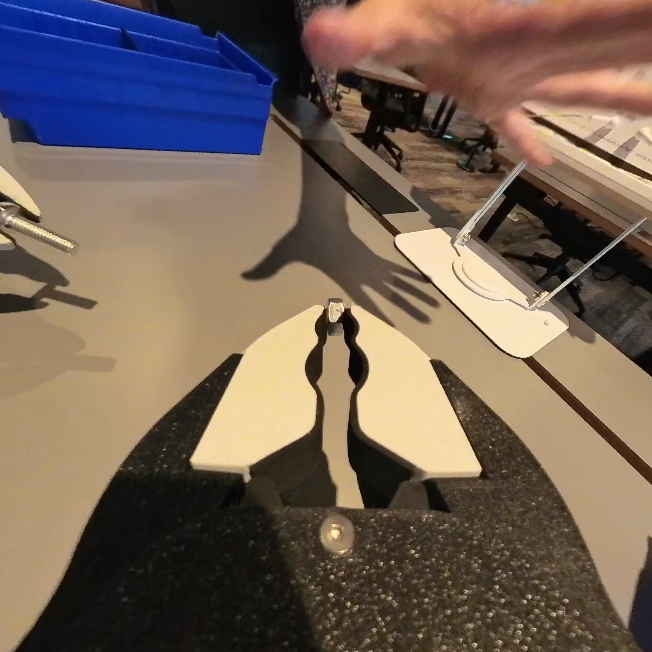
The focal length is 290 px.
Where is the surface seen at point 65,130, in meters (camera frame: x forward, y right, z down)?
(0.339, -0.290, -0.219)

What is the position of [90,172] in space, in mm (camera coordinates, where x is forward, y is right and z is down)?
(332, -258, -169)

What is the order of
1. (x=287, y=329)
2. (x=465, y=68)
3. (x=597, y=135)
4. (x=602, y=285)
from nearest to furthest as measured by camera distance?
(x=287, y=329) < (x=465, y=68) < (x=597, y=135) < (x=602, y=285)

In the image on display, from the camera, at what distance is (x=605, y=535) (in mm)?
212

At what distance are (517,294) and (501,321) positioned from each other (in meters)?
0.07

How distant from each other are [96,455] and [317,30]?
0.794 ft

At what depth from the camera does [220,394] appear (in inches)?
3.12

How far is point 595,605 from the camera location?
0.141 ft

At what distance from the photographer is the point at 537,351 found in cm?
33.4

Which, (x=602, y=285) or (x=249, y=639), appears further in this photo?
(x=602, y=285)

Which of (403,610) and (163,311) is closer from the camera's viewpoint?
(403,610)

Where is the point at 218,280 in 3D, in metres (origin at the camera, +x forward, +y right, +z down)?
(0.278, -0.100, -0.043)

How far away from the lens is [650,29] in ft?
0.41

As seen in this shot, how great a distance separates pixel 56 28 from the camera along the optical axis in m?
0.40

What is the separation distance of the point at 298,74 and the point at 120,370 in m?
0.82

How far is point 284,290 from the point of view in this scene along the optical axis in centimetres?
29.2

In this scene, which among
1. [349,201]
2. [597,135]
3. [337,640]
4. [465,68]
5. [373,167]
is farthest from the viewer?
[373,167]

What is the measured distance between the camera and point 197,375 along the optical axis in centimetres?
21.4

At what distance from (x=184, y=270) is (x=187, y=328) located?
0.226ft

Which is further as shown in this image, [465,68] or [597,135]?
[597,135]

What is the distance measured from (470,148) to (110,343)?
535.9 cm

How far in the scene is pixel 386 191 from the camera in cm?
51.4

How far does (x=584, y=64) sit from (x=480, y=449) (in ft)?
0.68
